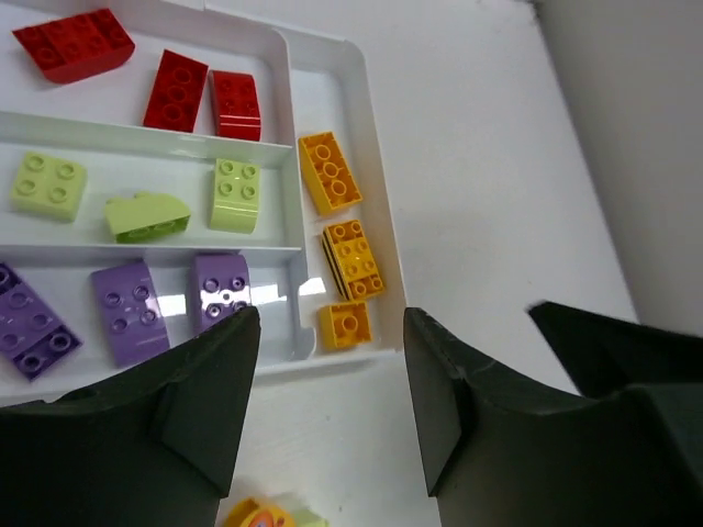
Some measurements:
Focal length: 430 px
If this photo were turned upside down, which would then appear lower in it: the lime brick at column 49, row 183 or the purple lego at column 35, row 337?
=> the lime brick
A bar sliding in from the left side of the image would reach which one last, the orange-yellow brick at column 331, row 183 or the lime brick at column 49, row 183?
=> the orange-yellow brick
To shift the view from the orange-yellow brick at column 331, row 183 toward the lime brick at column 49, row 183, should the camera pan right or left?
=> left
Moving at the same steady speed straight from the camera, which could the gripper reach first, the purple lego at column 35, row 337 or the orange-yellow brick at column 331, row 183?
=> the purple lego
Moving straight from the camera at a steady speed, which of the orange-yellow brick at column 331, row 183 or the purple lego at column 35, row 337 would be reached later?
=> the orange-yellow brick
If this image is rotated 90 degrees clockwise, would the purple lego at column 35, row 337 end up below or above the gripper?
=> above
